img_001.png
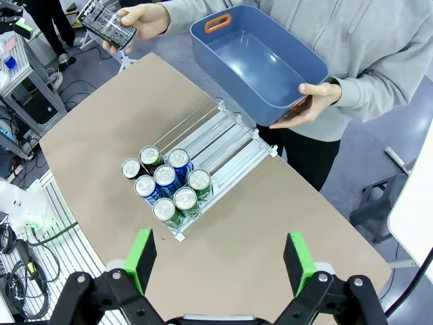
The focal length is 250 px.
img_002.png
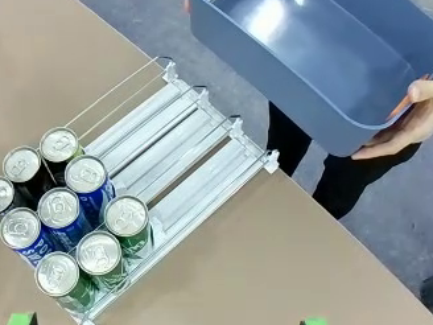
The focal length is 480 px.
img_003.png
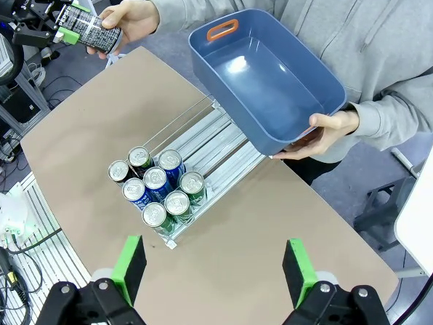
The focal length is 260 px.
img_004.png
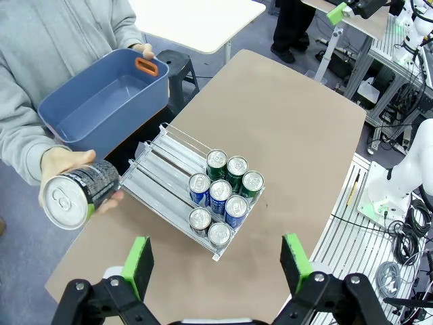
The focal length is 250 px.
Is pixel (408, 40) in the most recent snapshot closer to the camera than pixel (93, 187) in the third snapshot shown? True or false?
false

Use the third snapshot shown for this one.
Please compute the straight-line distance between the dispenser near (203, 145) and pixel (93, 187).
34.0 cm

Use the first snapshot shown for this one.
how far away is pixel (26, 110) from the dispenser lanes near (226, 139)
199.2 cm

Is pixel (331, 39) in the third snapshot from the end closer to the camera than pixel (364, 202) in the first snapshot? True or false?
true

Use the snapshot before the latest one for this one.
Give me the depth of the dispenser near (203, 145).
73.2 cm

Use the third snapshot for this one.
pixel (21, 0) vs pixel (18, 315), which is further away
pixel (18, 315)

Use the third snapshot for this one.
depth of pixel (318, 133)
45.4 cm

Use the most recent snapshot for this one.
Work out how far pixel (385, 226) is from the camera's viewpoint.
77.0 cm

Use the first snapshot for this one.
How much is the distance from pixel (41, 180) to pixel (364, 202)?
192.3 cm

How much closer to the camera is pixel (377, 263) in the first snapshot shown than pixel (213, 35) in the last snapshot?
45.6 cm

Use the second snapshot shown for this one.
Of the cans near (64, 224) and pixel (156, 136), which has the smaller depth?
the cans near (64, 224)

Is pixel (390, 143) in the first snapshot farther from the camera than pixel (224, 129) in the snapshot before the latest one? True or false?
true

